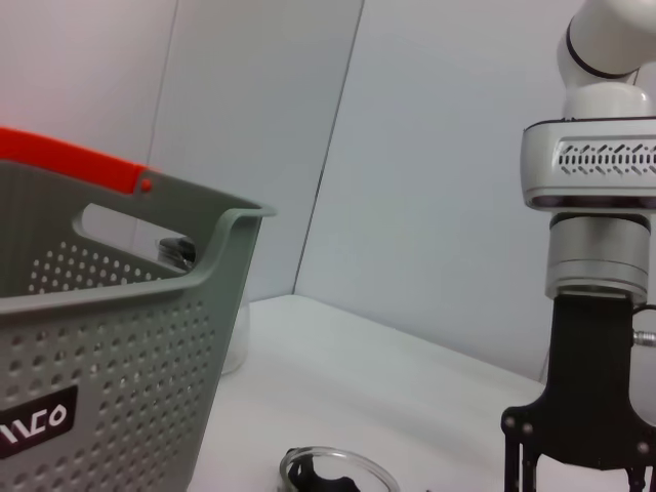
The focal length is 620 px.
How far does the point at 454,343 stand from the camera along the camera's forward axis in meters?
0.916

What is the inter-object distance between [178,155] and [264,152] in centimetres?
17.1

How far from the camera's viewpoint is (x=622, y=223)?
1.278 ft

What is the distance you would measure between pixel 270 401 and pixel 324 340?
231mm

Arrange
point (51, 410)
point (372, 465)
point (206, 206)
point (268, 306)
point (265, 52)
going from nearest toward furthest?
point (51, 410) < point (206, 206) < point (372, 465) < point (265, 52) < point (268, 306)

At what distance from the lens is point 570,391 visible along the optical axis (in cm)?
38.1

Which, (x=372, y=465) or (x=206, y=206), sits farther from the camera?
(x=372, y=465)

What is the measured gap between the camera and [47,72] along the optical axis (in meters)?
0.509

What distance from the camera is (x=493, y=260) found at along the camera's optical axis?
885mm

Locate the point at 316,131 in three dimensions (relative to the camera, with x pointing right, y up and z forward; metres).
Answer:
(-0.008, 0.177, 0.931)

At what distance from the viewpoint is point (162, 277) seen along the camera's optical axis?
1.452ft

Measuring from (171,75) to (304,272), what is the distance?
44.7 cm

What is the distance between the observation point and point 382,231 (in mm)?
949

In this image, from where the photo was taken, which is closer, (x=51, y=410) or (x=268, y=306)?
(x=51, y=410)

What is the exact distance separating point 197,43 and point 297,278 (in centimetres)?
45.2

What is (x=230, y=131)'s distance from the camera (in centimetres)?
74.4

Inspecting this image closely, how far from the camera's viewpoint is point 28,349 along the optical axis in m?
0.237

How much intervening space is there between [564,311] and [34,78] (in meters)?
0.431

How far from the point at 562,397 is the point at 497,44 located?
0.617 m

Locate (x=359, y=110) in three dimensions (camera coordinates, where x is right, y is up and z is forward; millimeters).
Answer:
(57, 214, 953)

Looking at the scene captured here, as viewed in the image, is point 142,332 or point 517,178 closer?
point 142,332

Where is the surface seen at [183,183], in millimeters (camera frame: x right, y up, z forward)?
(-95, 46, 431)

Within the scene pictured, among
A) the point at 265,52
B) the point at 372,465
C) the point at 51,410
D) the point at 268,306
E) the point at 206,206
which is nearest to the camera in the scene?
the point at 51,410
